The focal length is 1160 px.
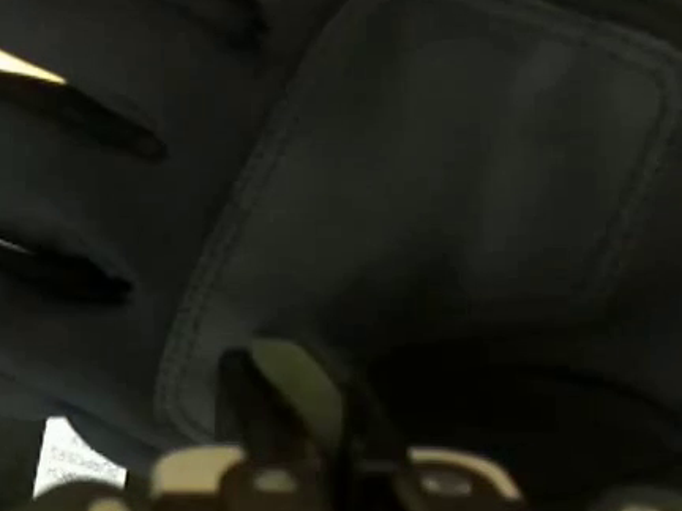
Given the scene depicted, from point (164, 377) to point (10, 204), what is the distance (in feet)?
0.131

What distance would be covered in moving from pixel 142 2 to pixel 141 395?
6.3 cm

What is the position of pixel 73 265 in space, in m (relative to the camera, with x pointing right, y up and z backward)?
(-0.045, -0.002, -0.194)

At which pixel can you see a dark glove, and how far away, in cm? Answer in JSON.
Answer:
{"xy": [436, 150], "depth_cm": 17.9}

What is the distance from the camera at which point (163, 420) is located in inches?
7.29

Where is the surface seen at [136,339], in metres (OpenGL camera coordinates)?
(-0.033, -0.014, -0.186)

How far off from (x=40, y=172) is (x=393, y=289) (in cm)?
6.0

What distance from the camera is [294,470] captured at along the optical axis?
130 millimetres

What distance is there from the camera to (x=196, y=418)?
184mm

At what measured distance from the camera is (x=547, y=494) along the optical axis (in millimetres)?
166

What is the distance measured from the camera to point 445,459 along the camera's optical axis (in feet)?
0.447

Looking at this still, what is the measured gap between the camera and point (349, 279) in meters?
0.181

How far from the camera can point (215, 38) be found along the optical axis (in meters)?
0.184

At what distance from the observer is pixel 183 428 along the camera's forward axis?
0.603 ft
